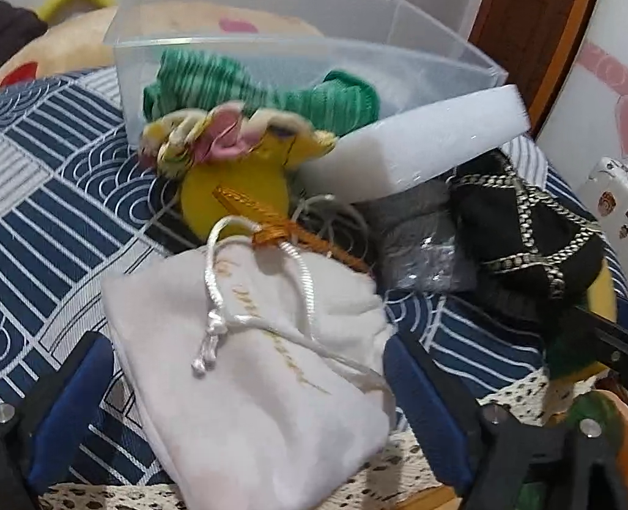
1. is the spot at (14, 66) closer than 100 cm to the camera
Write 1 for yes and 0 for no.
1
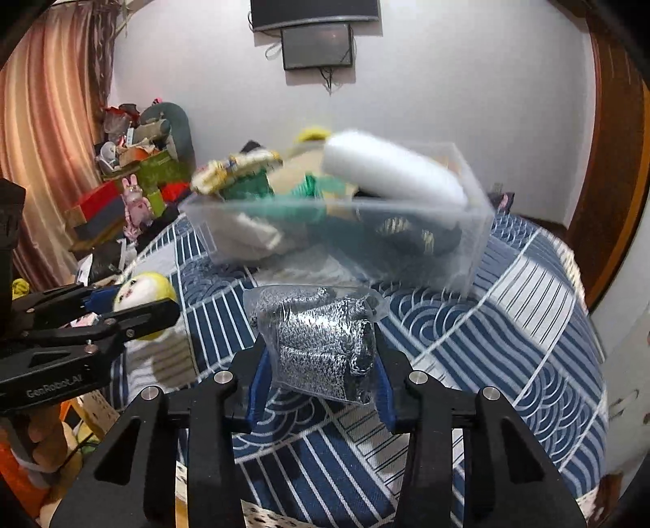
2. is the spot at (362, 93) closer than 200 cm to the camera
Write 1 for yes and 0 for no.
1
